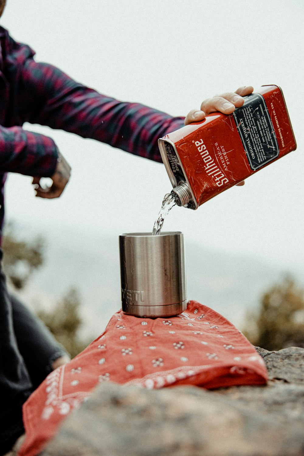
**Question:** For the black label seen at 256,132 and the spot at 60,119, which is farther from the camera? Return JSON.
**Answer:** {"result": "spot at 60,119"}

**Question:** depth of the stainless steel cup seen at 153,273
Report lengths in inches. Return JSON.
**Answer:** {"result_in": 31.4}

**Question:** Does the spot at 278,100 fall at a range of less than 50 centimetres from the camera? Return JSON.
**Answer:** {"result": false}

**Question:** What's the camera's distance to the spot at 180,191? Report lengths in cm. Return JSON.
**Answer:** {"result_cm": 81.8}

